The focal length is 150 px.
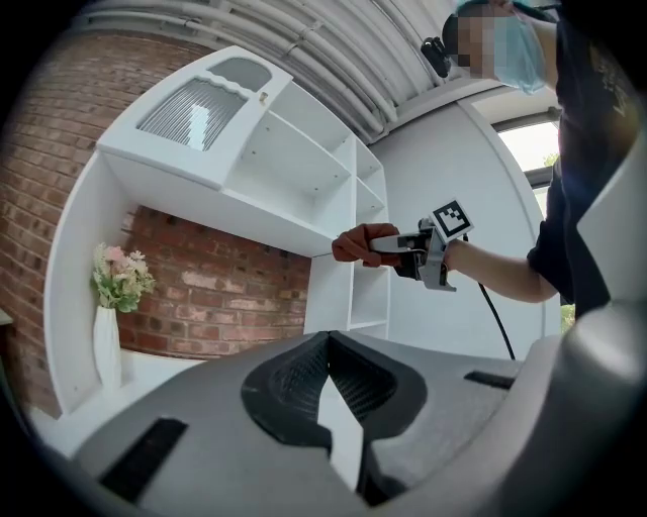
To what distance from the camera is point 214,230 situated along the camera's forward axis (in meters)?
0.486

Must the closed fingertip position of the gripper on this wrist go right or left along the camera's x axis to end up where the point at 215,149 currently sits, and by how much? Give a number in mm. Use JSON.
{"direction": "left", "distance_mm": 228}

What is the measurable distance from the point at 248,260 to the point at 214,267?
0.128 meters

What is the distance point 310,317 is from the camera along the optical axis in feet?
1.908

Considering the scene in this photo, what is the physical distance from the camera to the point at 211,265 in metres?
0.469

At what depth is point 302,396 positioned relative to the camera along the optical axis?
0.071 m

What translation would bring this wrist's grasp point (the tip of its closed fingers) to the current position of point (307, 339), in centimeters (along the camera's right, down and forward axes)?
(-1.9, 0.3, -1.5)

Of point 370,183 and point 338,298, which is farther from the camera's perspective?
point 370,183

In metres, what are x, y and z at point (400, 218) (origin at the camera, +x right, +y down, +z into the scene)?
(0.576, -0.291, 1.071)

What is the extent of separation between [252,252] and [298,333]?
0.423 metres

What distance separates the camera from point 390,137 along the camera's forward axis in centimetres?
129.7

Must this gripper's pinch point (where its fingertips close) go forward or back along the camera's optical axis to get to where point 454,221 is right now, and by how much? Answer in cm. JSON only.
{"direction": "forward", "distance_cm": 9.6}

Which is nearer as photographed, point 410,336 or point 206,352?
point 206,352

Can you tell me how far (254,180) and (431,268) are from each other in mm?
644

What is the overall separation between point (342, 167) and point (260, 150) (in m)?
0.322

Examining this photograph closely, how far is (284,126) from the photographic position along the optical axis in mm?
392

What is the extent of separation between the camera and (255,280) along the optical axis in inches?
22.49

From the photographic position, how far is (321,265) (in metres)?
0.607

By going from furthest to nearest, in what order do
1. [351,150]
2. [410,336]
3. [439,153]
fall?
[439,153] > [410,336] > [351,150]

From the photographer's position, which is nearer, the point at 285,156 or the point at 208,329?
the point at 208,329

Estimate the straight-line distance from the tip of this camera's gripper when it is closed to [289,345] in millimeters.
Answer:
39

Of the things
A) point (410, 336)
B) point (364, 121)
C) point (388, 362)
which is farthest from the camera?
point (364, 121)

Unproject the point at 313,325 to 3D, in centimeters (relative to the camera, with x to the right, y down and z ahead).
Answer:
(-4.2, 26.6, 55.6)

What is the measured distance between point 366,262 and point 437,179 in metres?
1.128

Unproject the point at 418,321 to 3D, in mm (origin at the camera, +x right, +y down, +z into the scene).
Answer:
(579, 405, 823)

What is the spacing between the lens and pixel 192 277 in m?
0.420

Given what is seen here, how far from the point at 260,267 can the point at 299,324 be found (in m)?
0.324
